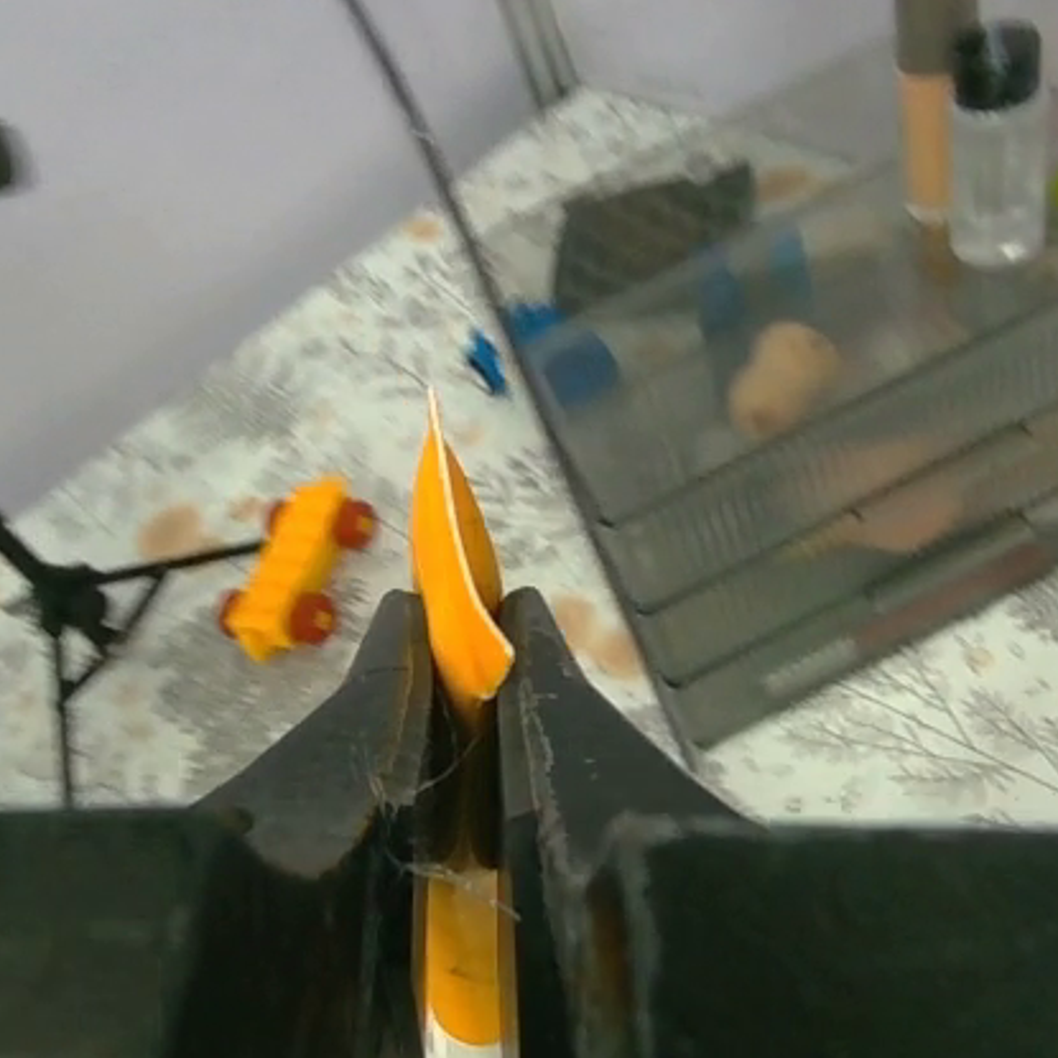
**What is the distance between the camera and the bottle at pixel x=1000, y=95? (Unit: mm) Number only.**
395

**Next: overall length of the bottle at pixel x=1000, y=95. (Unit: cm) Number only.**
9.4

